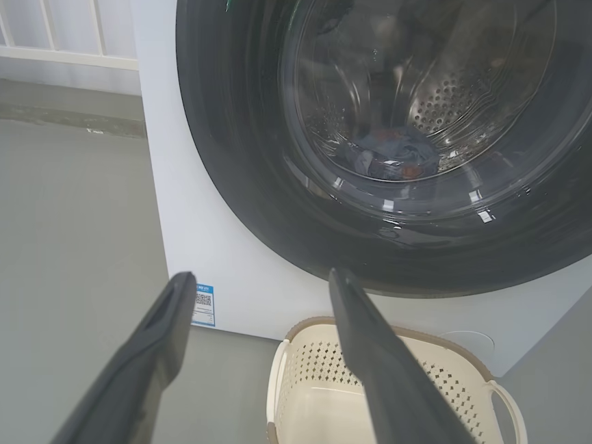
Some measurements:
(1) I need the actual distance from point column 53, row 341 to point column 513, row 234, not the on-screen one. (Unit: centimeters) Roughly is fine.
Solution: 65 centimeters.
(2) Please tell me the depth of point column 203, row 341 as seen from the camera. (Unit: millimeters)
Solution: 551 millimeters.
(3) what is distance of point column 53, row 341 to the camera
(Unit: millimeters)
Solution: 494 millimeters.
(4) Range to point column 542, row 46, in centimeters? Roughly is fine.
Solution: 32 centimeters.
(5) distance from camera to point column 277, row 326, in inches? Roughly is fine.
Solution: 22 inches.
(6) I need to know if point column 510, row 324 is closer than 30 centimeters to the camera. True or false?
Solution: False.
